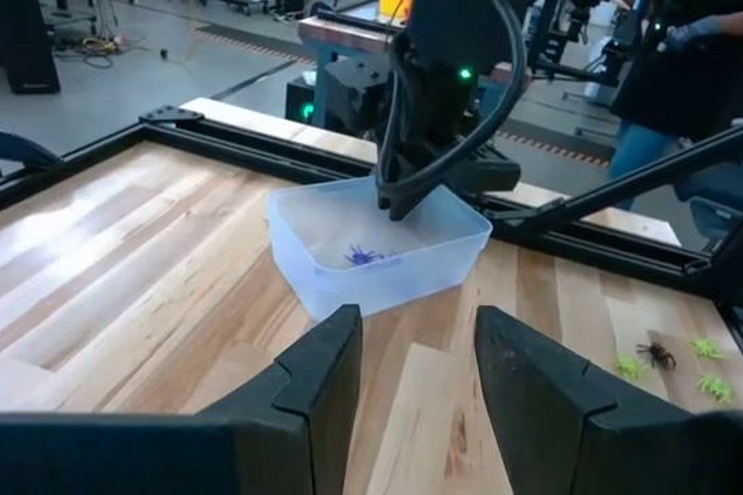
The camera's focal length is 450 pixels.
- If the image were mirrored left to right before planning, on which side, left or right, would the black spider near 659,355 appear?
- left
- Sweeping left in the camera image, does the gripper travel toward or away from the spiky yellow-green plastic spider near 714,385?
- away from
